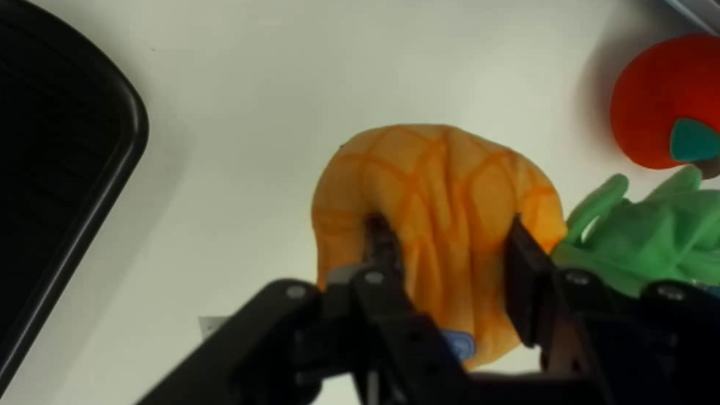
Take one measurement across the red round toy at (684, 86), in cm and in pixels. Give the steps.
True size ~ 7.2 cm
Endpoints: (674, 38), (700, 159)
Size in pixels = sqrt((700 - 674)**2 + (159 - 38)**2) = 124 px
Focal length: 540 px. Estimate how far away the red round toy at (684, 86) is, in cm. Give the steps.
Depth = focal length * true size / size in pixels = 540 * 7.2 / 124 = 31.4 cm
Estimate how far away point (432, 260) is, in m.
0.15
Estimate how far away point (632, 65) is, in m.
0.33
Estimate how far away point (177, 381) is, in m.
0.09
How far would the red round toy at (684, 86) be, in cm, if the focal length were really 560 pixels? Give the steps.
Depth = focal length * true size / size in pixels = 560 * 7.2 / 124 = 32.5 cm
